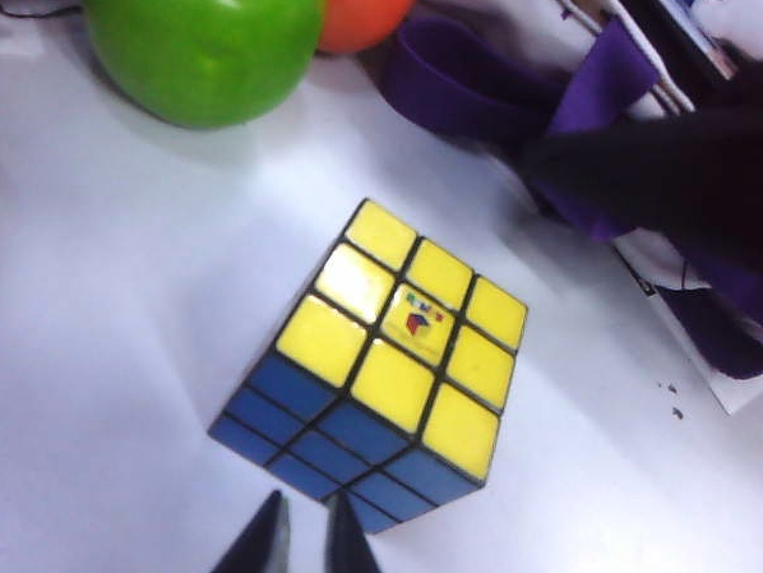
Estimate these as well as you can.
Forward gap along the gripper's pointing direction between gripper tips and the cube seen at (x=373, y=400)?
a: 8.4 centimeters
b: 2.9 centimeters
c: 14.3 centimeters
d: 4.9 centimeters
b: 2.9 centimeters
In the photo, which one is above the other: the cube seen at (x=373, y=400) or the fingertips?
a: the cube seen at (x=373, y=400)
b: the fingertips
a: the cube seen at (x=373, y=400)
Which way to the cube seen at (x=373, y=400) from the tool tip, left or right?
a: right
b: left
a: right
